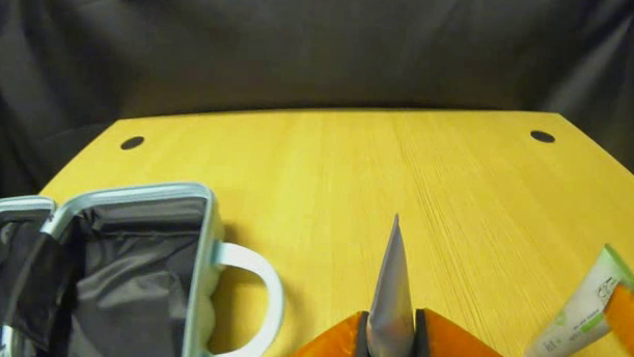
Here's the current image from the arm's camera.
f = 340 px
[request] I want to know how far the point at (159, 55) is from the camera.
(A) 62 cm
(B) 35 cm
[reply] (A) 62 cm
[request] The point at (159, 55) from the point at (346, 183), distance?
(A) 27 cm
(B) 52 cm
[reply] (B) 52 cm
[request] Can you tell me which is farther away, the point at (601, 206) or the point at (459, 301)?
(A) the point at (459, 301)
(B) the point at (601, 206)
[reply] (B) the point at (601, 206)
[request] The point at (167, 120) is less than 100 cm from camera, true?
(A) Yes
(B) No
[reply] (A) Yes
[request] Which one is farther, camera-wise: the point at (346, 183) or the point at (494, 237)?
(A) the point at (494, 237)
(B) the point at (346, 183)
[reply] (B) the point at (346, 183)
[request] Looking at this photo, what's the depth of the point at (380, 301)?
(A) 10 cm
(B) 5 cm
(C) 23 cm
[reply] (A) 10 cm
[request] Work out how far the point at (380, 301) is from the point at (167, 120).
(A) 47 cm
(B) 30 cm
(C) 113 cm
(D) 73 cm
[reply] (D) 73 cm
